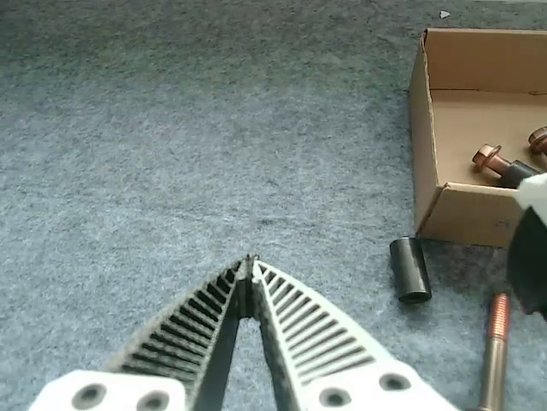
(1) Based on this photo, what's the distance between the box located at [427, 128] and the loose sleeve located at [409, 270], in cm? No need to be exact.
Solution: About 9 centimetres.
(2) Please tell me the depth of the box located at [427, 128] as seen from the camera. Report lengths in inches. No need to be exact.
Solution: About 9 inches.
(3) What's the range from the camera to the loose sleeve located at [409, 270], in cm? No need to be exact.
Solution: About 21 centimetres.
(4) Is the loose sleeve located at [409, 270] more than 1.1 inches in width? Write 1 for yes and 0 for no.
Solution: 0
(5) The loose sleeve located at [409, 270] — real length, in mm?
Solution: About 37 millimetres.
